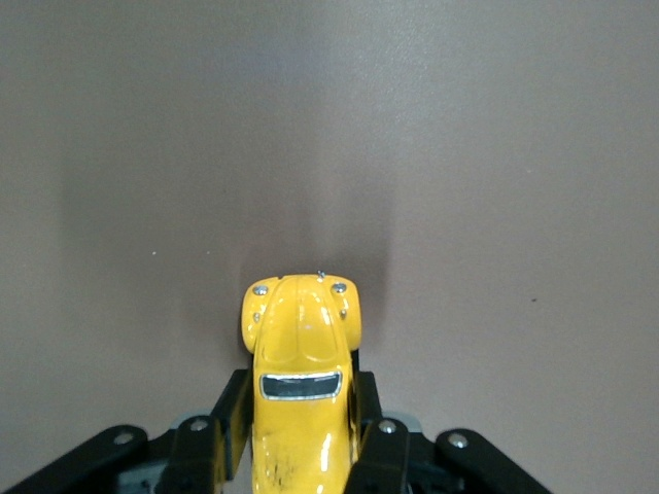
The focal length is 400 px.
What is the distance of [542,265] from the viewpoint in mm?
179

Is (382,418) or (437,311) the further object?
(437,311)

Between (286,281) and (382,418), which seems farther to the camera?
(286,281)

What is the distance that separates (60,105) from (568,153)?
0.219 meters

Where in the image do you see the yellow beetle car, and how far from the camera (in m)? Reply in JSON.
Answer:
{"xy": [301, 350], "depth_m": 0.141}

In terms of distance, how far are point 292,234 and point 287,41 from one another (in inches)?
3.19

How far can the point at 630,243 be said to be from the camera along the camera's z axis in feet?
0.595

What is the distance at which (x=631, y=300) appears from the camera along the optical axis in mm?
182

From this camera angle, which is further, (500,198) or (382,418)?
(500,198)

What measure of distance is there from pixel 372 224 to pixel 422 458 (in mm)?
94

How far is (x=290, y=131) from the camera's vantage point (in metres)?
0.169

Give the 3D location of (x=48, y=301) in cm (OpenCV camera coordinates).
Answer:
(-11.8, 2.2, 16.5)

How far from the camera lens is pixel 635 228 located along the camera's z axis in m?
0.181

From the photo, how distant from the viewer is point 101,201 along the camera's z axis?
16.5cm

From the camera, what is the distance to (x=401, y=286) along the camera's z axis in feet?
0.573

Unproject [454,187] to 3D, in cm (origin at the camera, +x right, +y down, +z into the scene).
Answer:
(5.4, -2.7, 17.5)

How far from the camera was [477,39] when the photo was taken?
173 millimetres
